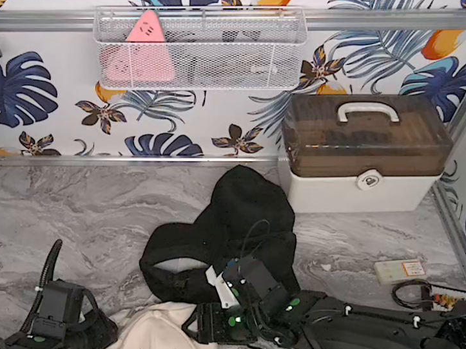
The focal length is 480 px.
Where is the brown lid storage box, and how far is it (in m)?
(388, 152), 1.045 m
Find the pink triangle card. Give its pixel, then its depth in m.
(145, 55), 0.891 m
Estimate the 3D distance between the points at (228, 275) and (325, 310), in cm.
15.5
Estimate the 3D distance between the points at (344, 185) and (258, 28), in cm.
37.1
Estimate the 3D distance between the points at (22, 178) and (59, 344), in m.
0.64
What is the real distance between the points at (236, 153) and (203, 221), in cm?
26.2
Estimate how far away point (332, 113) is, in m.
1.01
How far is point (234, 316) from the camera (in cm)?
77.6
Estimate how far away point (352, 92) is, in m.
1.11
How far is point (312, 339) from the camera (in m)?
0.64
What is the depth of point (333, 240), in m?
1.08
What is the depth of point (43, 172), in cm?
121.3
